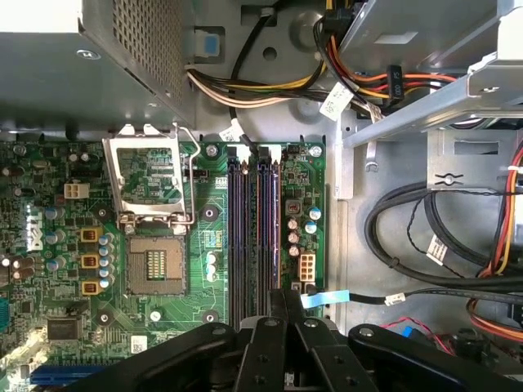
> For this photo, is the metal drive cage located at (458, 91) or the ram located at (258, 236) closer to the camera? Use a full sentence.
For the metal drive cage located at (458, 91) versus the ram located at (258, 236), closer to the camera is the metal drive cage.
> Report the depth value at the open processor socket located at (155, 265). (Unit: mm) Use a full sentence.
From the viewpoint of this photo, the open processor socket located at (155, 265) is 227 millimetres away.
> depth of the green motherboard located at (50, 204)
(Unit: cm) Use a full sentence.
The green motherboard located at (50, 204) has a depth from the camera of 22.4 centimetres.
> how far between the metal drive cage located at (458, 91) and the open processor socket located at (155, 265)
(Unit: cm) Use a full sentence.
distance from the metal drive cage located at (458, 91) to the open processor socket located at (155, 265) is roughly 20.3 centimetres
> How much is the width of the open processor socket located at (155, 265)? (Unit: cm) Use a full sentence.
Edge to edge, the open processor socket located at (155, 265) spans 4.0 centimetres.
